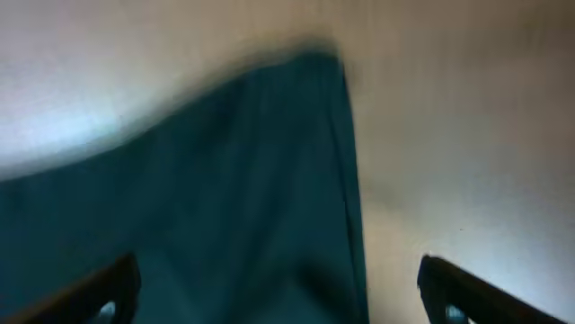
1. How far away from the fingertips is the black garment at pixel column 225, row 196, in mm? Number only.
116
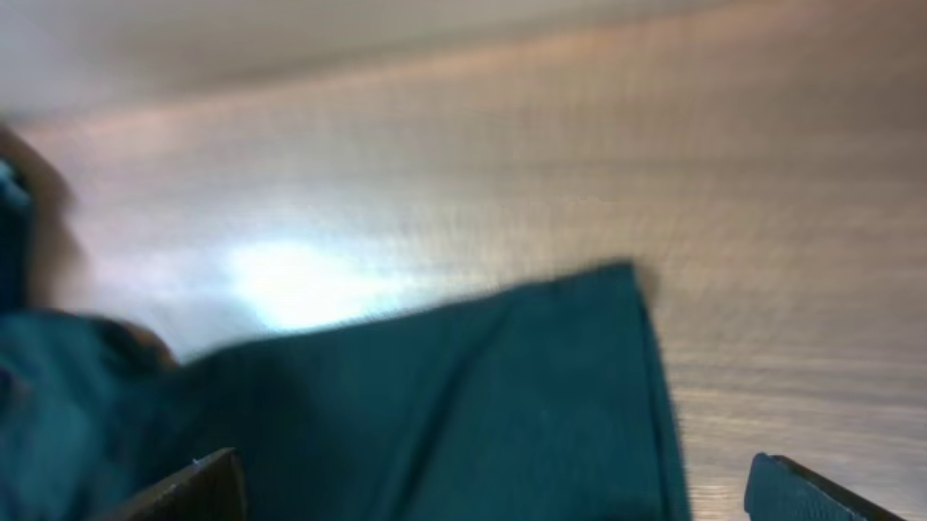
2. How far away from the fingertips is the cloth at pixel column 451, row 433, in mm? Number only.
237
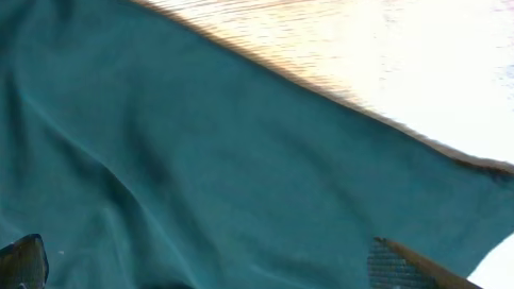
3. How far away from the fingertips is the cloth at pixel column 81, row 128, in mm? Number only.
165
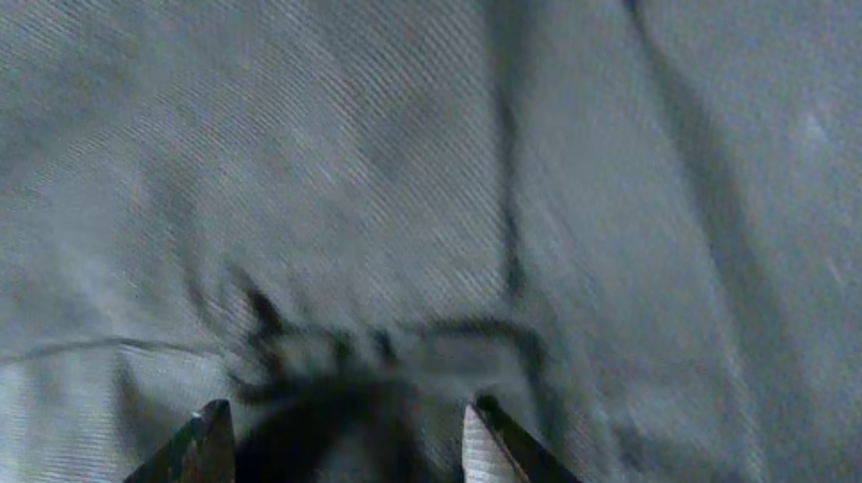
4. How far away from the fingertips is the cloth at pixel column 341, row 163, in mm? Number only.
44
